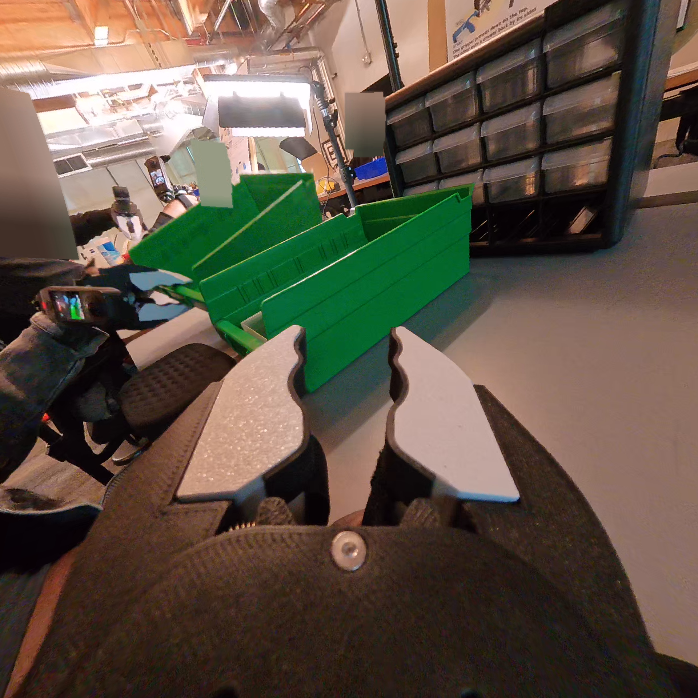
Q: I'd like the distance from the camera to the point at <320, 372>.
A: 27.4 cm
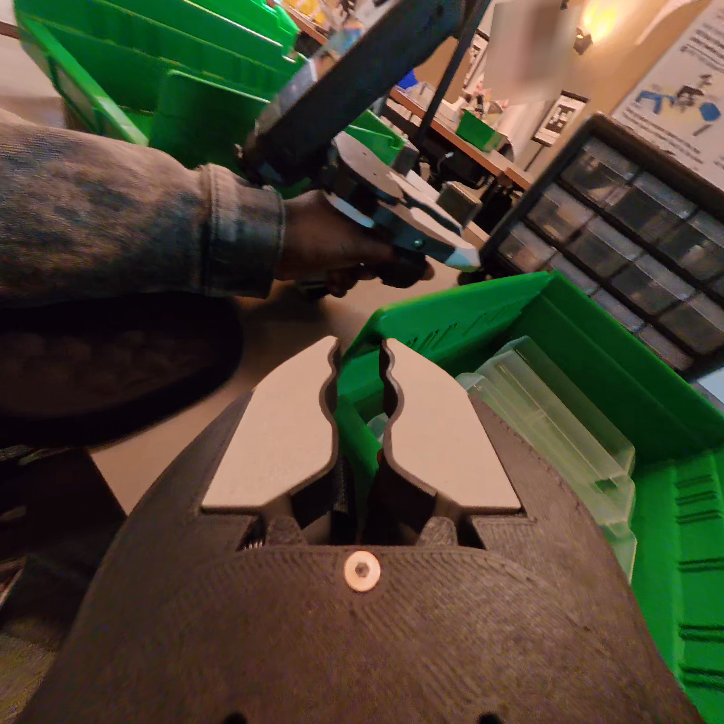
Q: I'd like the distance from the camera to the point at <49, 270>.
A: 13.3 cm
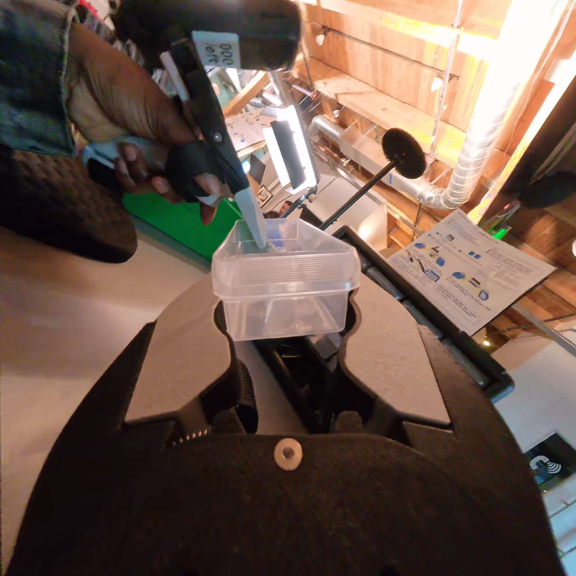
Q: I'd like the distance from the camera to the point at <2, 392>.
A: 10.1 cm
